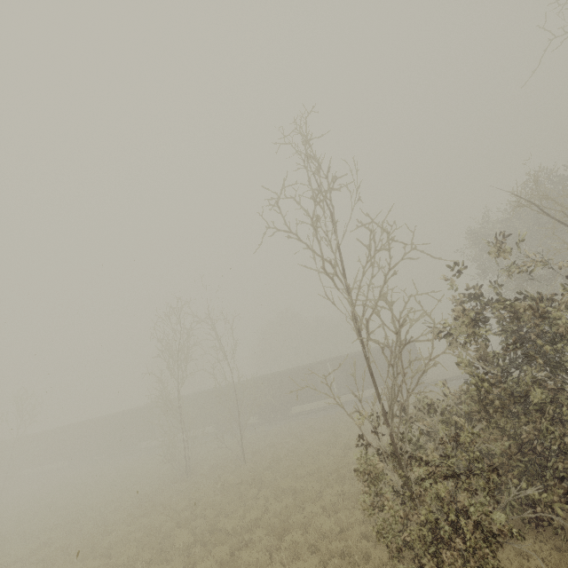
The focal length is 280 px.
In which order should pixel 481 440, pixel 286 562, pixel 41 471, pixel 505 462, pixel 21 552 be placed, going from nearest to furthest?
pixel 505 462 → pixel 481 440 → pixel 286 562 → pixel 21 552 → pixel 41 471

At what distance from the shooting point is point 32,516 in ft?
61.2

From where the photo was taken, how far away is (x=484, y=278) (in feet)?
72.4

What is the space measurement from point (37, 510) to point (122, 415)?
1437 cm

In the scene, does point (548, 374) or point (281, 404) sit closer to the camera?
point (548, 374)

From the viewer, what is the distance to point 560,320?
6.13 m

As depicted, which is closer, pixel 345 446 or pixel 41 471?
pixel 345 446

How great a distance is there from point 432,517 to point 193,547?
374 inches

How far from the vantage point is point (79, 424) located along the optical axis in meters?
34.5

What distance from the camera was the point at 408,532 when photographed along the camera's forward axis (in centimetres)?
585

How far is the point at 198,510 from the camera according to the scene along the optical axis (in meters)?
13.0

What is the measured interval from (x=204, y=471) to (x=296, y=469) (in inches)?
305

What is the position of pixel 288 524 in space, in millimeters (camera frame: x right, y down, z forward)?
(167, 8239, 9711)

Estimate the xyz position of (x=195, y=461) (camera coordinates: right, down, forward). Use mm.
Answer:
(-6904, 13842, 22203)

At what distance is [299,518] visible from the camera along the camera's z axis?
10062mm

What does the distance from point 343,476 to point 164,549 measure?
7779 millimetres

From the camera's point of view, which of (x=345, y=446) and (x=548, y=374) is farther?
(x=345, y=446)

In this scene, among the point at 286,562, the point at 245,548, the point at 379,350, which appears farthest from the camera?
the point at 379,350

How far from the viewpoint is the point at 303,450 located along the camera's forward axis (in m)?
18.9

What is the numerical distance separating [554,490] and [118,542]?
51.1 ft

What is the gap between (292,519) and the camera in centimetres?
1018
